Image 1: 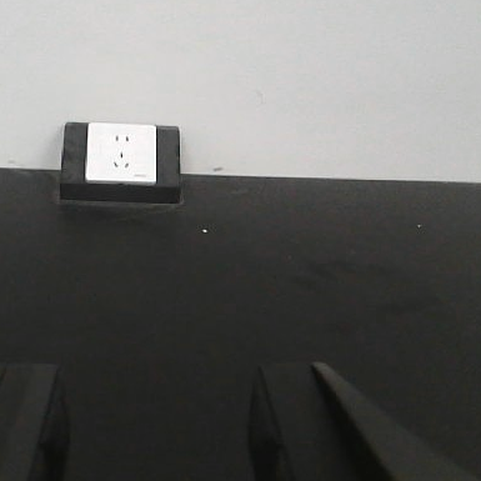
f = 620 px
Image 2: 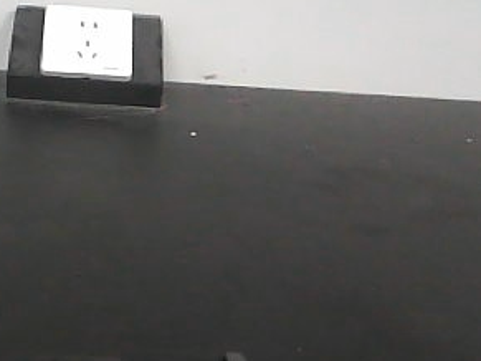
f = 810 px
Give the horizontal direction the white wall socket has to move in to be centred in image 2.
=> right
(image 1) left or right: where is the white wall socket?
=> left
